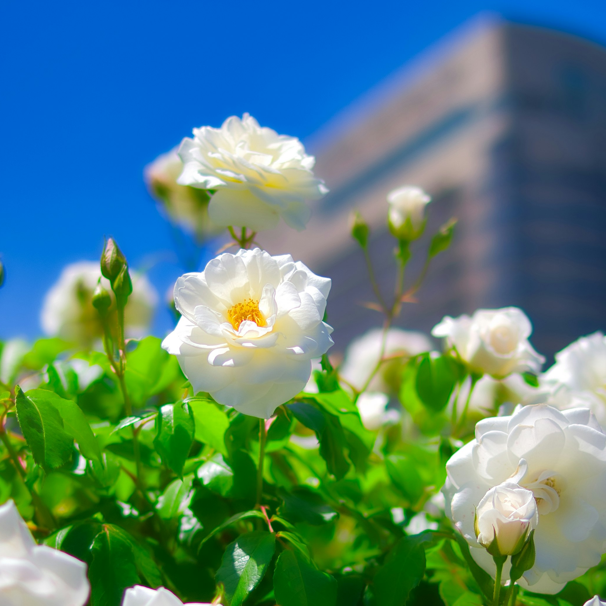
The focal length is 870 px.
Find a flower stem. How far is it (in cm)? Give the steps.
Location: (261, 462)
Edge pixels: (258, 506), (263, 419)
Size in the image = √((263 - 258)² + (506 - 419)²) = 87 px
Real size ≈ 4.0 cm
Depth = focal length × real size / size in the image = 870 × 4.0 / 87 = 40.0 cm
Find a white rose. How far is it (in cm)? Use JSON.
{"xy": [554, 481], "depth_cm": 37.9}
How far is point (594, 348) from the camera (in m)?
0.555
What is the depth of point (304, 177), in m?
0.465
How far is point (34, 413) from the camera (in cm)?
36.6
